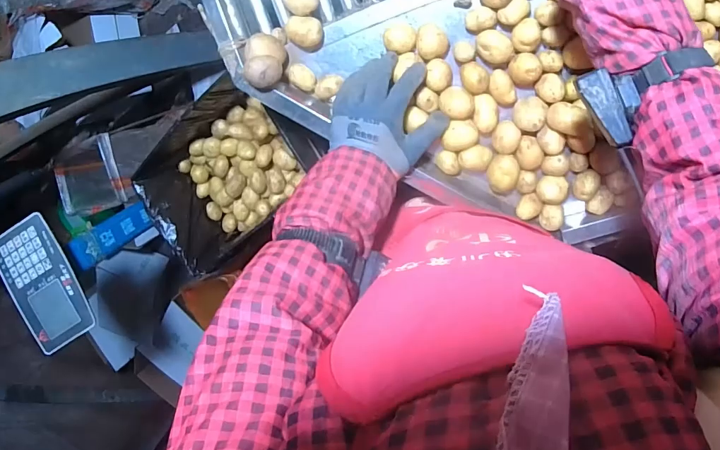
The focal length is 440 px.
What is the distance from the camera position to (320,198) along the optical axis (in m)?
0.450

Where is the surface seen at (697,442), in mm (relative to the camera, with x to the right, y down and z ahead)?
(119, 89, 112)

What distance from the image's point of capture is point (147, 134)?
115.1 cm

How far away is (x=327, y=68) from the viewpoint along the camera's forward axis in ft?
1.815

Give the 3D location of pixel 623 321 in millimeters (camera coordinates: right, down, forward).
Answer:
(142, 58, 206)

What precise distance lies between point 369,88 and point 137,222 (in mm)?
706

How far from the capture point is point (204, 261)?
92.5cm

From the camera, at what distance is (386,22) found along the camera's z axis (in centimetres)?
51.1

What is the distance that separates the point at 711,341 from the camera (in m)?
0.193

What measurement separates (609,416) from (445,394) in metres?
0.071

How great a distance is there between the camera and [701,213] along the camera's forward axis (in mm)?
233

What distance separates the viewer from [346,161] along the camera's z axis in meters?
0.484

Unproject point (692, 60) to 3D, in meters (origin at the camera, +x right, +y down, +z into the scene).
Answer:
(0.265, -0.131, 0.257)

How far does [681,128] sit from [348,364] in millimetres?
288

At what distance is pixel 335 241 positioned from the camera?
440 mm
